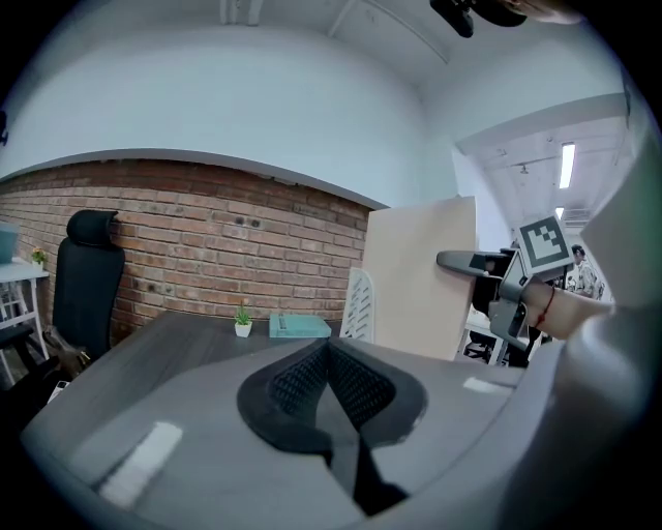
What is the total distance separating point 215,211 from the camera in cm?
58.0

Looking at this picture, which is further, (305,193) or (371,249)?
(305,193)

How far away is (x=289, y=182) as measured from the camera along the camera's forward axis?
69.0cm

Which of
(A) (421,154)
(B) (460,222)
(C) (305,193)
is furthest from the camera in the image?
(A) (421,154)

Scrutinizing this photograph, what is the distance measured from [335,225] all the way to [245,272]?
20.00 inches

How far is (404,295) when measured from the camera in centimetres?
25.5

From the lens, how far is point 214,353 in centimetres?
36.1

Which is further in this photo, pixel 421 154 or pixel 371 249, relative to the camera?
pixel 421 154

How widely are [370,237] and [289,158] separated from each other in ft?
1.71

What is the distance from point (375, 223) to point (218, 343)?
23.26 inches

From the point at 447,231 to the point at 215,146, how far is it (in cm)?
79.5

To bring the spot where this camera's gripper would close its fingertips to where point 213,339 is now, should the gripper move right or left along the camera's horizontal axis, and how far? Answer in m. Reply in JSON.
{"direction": "left", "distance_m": 0.403}

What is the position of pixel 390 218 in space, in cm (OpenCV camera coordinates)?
(12.5, -9.2, 30.4)

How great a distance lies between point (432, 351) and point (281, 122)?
930 mm

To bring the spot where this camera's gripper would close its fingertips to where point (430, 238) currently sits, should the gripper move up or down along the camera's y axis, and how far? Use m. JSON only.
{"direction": "up", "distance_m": 0.095}

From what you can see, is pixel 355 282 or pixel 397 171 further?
pixel 397 171

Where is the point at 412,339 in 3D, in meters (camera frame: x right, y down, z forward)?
(0.133, 0.123, 0.221)

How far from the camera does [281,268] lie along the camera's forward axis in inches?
28.09

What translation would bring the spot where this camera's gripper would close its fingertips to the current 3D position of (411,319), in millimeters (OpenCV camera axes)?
(125, 39, 121)

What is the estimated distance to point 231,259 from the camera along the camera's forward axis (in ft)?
2.03

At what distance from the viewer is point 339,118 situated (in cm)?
67.1

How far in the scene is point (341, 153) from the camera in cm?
68.1

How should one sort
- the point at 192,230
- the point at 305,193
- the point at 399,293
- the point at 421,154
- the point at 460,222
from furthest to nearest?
the point at 421,154 → the point at 305,193 → the point at 192,230 → the point at 399,293 → the point at 460,222

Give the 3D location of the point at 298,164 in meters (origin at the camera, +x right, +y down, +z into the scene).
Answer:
(-0.134, -0.424, 0.594)

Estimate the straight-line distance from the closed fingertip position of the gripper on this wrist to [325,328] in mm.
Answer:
575

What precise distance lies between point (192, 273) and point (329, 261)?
652 mm

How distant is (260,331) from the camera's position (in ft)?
1.84
